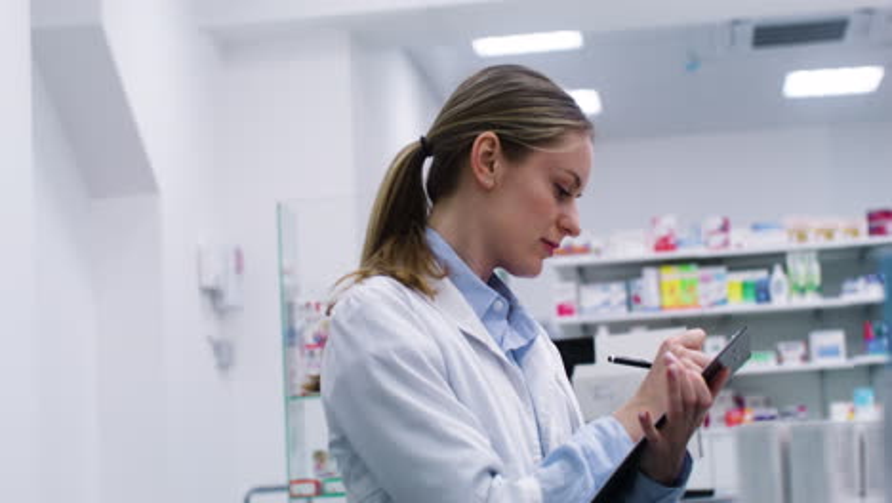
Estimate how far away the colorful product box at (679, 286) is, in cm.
718.4
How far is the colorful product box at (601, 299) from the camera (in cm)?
726.6
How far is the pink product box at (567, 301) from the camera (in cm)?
725.8
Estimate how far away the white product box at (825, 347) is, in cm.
728.9
